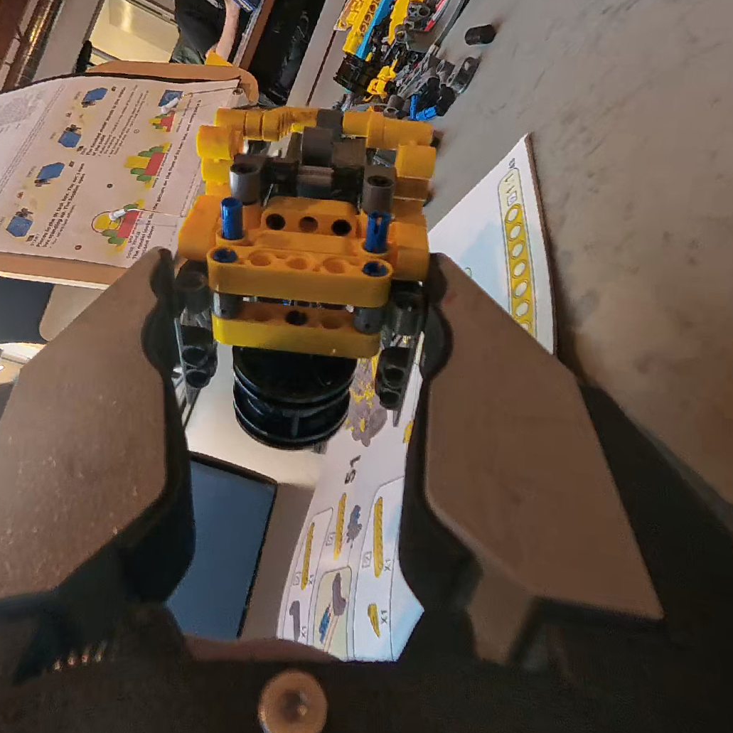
distance camera to the small yellow brick assembly at (303, 240): 12.3 centimeters
sensor-to-grey table at (724, 218) distance: 12.9 centimeters
point-to-point distance the small yellow brick assembly at (303, 240)–the grey table at (724, 218): 9.0 centimeters
